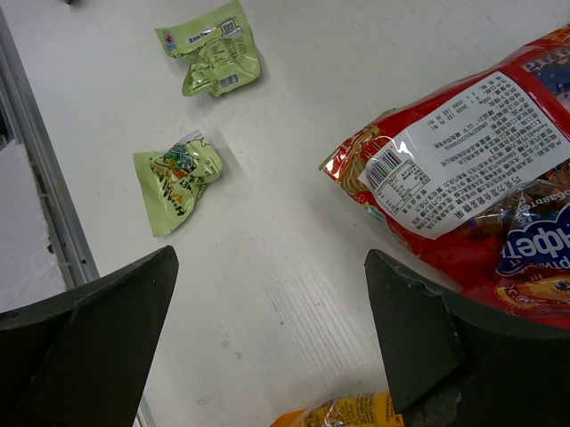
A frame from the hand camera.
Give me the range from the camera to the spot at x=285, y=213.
29.5 centimetres
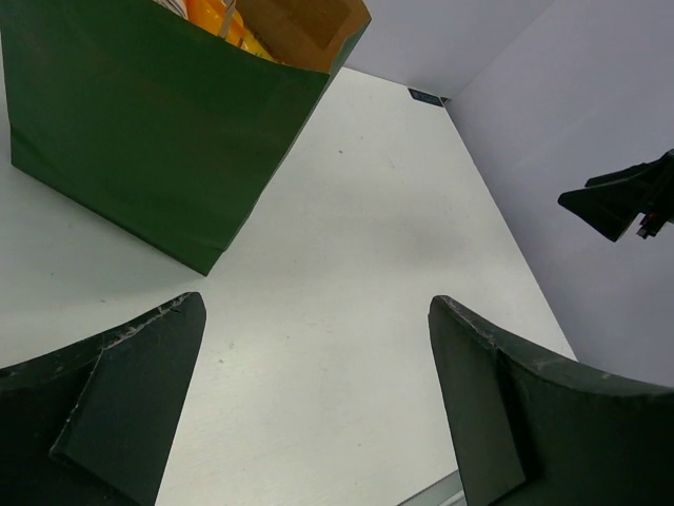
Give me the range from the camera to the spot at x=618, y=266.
75.1 centimetres
